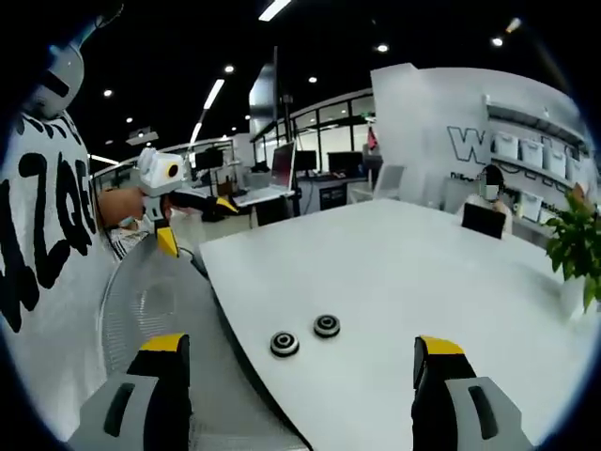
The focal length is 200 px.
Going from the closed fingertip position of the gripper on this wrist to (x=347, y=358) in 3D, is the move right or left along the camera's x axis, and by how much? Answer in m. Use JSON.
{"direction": "right", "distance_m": 0.061}

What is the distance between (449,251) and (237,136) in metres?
5.327

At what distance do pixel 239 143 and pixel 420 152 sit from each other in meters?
4.269

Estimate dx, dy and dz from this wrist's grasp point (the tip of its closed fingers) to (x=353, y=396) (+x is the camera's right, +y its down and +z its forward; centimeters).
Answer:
(5.9, 13.3, 5.8)

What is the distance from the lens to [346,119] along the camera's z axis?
324.6 cm

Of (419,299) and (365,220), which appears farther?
(365,220)

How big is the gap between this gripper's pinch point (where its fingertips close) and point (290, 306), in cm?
24.1

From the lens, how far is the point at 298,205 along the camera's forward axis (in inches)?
43.05

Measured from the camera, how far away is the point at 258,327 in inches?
12.12

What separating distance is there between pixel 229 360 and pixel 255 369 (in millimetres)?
46

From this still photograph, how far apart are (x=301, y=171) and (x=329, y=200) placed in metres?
0.811

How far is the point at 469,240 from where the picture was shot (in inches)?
22.11

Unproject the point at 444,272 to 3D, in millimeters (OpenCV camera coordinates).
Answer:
(363, 84, 408)

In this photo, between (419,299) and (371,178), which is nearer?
(419,299)

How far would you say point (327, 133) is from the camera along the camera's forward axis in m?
3.755

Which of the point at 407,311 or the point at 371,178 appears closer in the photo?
the point at 407,311

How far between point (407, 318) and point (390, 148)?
102.83 inches

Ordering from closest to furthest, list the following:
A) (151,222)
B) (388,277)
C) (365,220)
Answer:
(151,222)
(388,277)
(365,220)

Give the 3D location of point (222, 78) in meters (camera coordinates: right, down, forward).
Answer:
(-1.125, -2.250, 1.937)

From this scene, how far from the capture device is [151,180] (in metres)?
0.233

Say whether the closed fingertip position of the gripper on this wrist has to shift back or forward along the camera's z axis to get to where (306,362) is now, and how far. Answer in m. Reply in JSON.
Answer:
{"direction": "forward", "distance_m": 0.116}

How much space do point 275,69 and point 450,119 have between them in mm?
2178

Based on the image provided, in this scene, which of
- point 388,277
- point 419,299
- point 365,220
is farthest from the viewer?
point 365,220

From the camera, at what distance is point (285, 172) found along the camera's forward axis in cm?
94.8

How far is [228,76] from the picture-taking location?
211.8cm

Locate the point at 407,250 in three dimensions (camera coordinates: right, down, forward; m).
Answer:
(0.309, 0.034, 0.529)

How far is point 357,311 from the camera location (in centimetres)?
33.1
